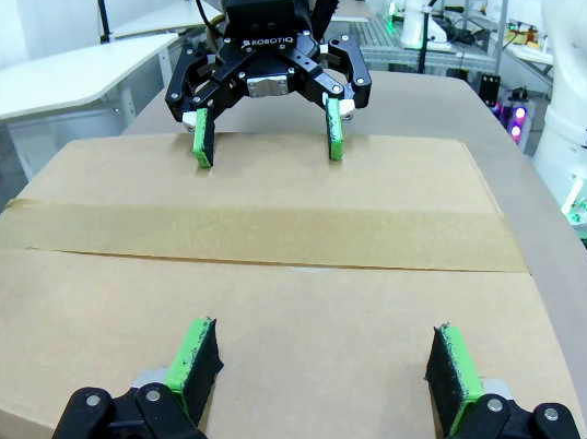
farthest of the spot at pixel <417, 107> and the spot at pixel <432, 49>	The spot at pixel <432, 49>.
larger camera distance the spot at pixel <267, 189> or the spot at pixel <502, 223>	The spot at pixel <267, 189>.
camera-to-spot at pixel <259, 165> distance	27 centimetres.
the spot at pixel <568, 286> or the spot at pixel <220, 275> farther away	The spot at pixel <568, 286>.
